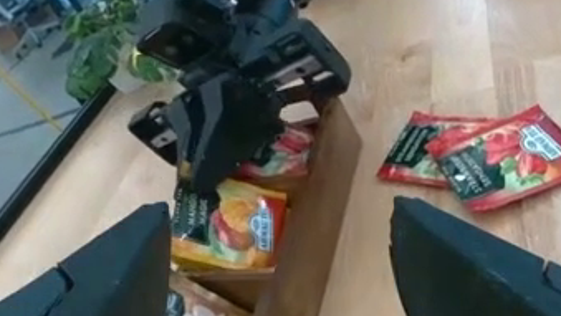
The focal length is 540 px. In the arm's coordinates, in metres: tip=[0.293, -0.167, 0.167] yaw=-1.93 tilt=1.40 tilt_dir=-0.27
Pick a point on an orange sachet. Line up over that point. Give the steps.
Orange sachet: at (225, 232)
Spot straight below the gripper: below the image
Error right in the image ≈ -0.081 m
Error up in the image ≈ 0.168 m
Image right, in the arm's axes = (cos(yaw), sin(yaw)) = (cos(-1.93), sin(-1.93)) = (-0.352, -0.936)
Image up, in the arm's axes = (-sin(yaw), cos(yaw)) = (0.936, -0.352)
Move = error right × image right + error up × image up = -0.081 × (-0.352, -0.936) + 0.168 × (0.936, -0.352) = (0.186, 0.017) m
New position = tip + move = (0.293, -0.167) + (0.186, 0.017) = (0.479, -0.150) m
Distance to move = √(0.186² + 0.017²) = 0.187 m
Lined up already (within 0.02 m)? 0.187 ≥ 0.02, so no
